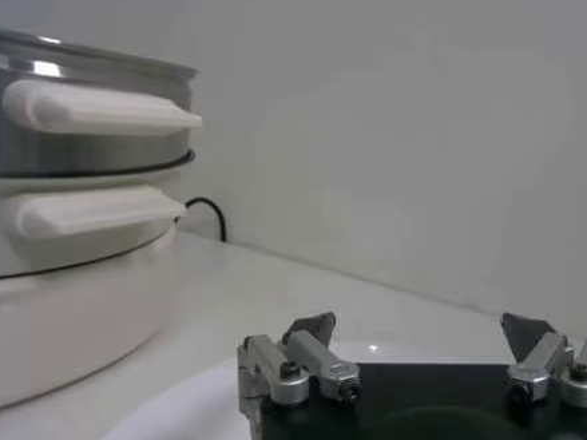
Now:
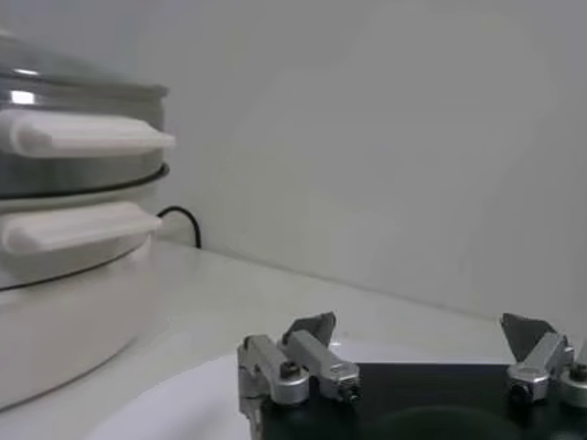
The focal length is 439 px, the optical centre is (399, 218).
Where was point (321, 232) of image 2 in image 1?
[349, 228]
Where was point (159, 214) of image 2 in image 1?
[185, 204]
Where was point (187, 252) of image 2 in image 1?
[212, 244]
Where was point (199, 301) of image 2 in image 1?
[221, 296]
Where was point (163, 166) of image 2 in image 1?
[190, 152]
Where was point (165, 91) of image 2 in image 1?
[193, 73]
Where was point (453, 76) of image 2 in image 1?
[496, 67]
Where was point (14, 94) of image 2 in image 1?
[36, 64]
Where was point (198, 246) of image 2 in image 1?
[223, 239]
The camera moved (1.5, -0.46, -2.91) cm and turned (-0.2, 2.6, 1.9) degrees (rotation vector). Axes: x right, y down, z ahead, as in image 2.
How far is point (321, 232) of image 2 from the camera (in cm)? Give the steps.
In image 1: (349, 228)
Lens distortion: small
With the camera's turn undone = (349, 228) rotated by (0.2, -2.6, -1.9) degrees = (329, 229)
Shift in x = 329 - 321 = 8 px, too small to triangulate
Depth by eye: about 58.1 cm
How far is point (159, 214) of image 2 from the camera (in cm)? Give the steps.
In image 1: (185, 204)
Lens distortion: small
With the camera's turn undone = (185, 204) rotated by (0.2, -2.6, -1.9) degrees = (159, 210)
Shift in y = 210 - 214 = -4 px, too small to triangulate
Depth by eye: about 60.7 cm
